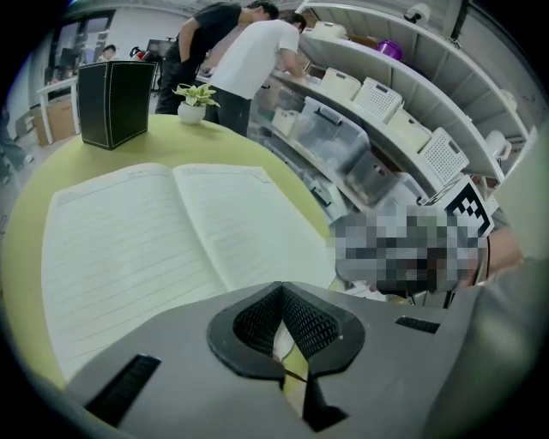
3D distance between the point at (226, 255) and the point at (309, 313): 7.8 cm
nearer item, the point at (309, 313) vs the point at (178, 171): the point at (309, 313)
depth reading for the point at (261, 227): 14.5 cm
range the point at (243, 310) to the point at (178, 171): 16.6 cm
